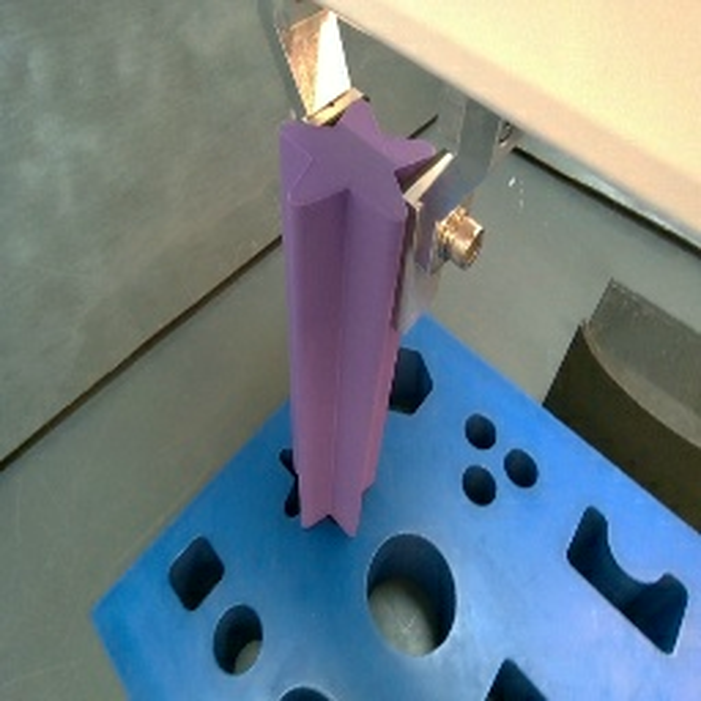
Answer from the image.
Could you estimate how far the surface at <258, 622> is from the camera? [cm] 21 centimeters
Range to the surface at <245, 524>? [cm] 22 centimeters
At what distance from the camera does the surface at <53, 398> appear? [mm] 302 millimeters
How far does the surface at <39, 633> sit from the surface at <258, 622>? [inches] 5 inches
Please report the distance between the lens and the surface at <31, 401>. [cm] 29 centimeters
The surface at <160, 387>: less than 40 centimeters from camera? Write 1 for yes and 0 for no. 1
